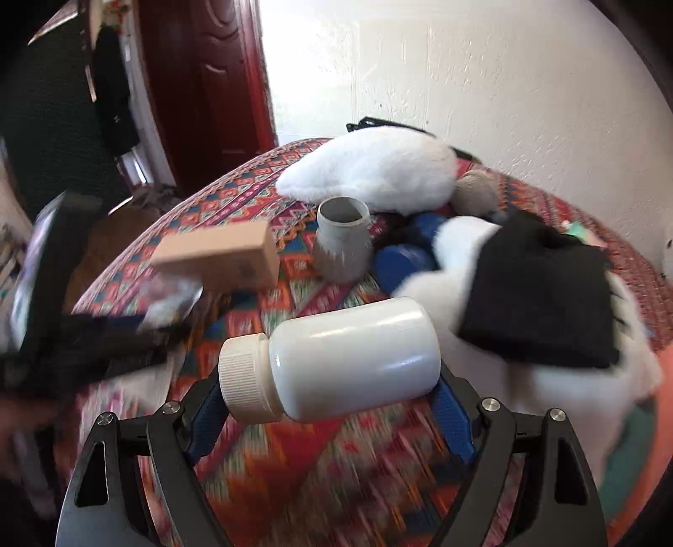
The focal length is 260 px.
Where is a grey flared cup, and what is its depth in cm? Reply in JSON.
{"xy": [343, 240], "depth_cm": 21.8}
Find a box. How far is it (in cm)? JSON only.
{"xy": [219, 256], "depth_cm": 21.2}
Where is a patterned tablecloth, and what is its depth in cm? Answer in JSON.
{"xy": [294, 463], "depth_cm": 14.7}
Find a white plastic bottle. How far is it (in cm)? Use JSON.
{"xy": [353, 358], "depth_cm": 8.2}
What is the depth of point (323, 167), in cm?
27.3
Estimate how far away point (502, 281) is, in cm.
10.7
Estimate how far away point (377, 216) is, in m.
0.27
